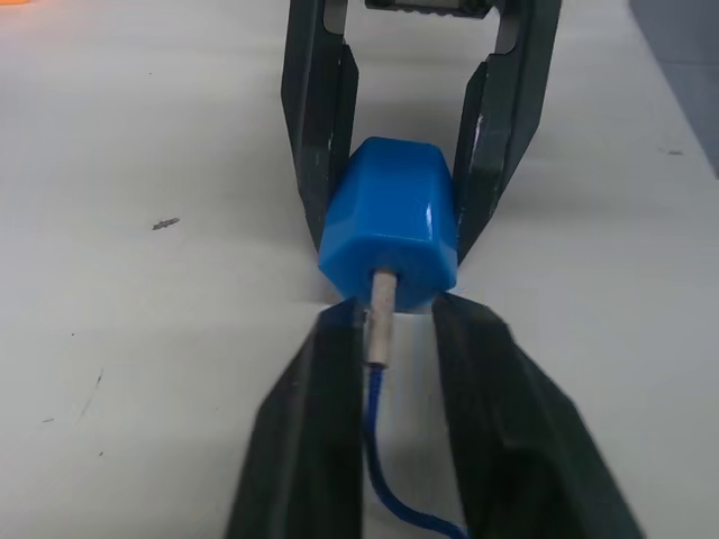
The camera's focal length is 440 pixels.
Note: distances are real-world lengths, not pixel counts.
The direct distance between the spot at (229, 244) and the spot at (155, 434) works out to 5.1 centimeters.
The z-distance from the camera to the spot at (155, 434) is 9.6 centimeters.
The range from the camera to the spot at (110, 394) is 10.1 centimeters.
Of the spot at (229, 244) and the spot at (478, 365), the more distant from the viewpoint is the spot at (229, 244).
